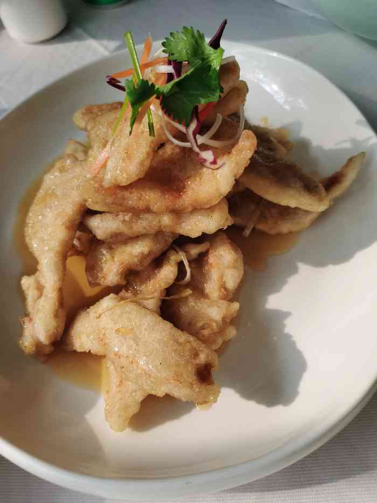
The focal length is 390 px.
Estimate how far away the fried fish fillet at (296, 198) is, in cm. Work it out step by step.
Endpoints: (234, 222), (364, 153)
Physical span ~ 9.2 cm
Span in the image = sqrt((364 - 234)**2 + (222 - 153)**2) = 147 px
Depth = focal length * physical span / span in the image = 390 * 9.2 / 147 = 24.4 cm
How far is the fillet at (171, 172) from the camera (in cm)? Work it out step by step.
Endpoints: (85, 193), (248, 165)
Physical span ~ 9.3 cm
Span in the image = sqrt((248 - 85)**2 + (193 - 165)**2) = 165 px
Depth = focal length * physical span / span in the image = 390 * 9.3 / 165 = 22.0 cm
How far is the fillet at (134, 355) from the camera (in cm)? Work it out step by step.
Endpoints: (70, 328), (218, 395)
Physical span ~ 8.2 cm
Span in the image = sqrt((218 - 70)**2 + (395 - 328)**2) = 162 px
Depth = focal length * physical span / span in the image = 390 * 8.2 / 162 = 19.7 cm
